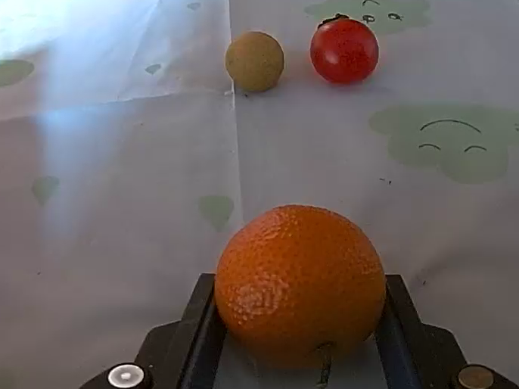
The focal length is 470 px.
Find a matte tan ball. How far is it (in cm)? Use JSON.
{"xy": [255, 61], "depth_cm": 17.8}
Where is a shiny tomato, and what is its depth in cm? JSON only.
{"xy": [344, 50], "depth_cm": 17.9}
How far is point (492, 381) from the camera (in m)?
0.072
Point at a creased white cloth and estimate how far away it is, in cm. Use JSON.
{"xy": [454, 3], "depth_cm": 24.0}
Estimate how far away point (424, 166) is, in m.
0.158
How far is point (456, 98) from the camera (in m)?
0.184
